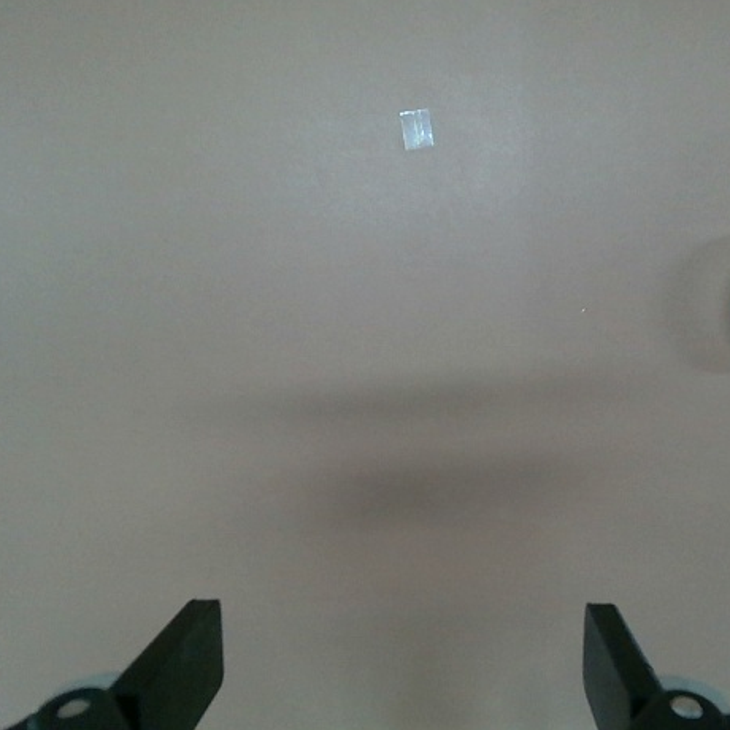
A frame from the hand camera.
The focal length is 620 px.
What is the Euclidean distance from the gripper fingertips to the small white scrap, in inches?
17 inches in a straight line.
